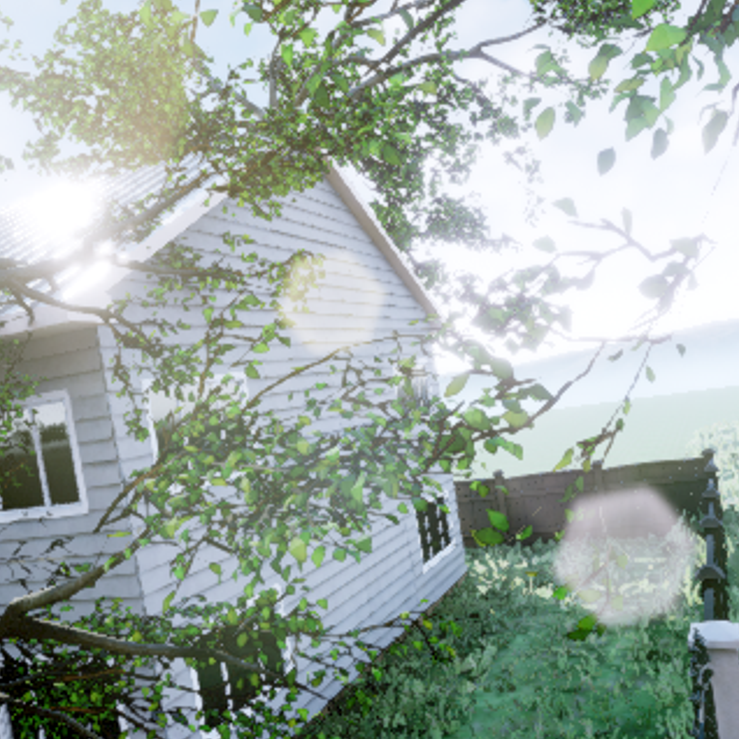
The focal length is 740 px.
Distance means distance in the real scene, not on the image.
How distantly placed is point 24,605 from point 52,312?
476cm

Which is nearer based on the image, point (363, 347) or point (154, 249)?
point (154, 249)

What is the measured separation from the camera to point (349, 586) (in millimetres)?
12311

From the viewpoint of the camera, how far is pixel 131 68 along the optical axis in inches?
851

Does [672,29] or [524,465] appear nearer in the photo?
[672,29]

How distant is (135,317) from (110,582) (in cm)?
299

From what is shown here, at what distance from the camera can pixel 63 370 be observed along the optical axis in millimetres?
8649

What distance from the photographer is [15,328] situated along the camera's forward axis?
8077 millimetres

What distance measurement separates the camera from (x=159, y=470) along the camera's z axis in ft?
11.9

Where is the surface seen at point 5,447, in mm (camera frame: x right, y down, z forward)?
(-4001, 909, 8869)

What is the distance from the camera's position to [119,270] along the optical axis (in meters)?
8.49

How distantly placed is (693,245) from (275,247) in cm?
900

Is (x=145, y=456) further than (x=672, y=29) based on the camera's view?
Yes

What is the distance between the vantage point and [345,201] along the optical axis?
1430 cm

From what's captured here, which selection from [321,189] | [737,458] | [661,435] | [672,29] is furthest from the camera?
[661,435]

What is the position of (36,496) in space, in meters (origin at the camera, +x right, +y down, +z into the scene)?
(-3.76, 1.49, 9.01)

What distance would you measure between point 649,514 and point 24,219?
15060mm

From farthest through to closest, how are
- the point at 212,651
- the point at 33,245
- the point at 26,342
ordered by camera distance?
the point at 33,245 > the point at 26,342 > the point at 212,651

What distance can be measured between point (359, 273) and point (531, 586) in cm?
742

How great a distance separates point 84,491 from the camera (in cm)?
860

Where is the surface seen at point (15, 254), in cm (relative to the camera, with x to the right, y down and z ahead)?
(-469, -151, 1082)

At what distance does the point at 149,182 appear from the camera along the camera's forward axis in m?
12.7

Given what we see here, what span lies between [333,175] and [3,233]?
5495mm
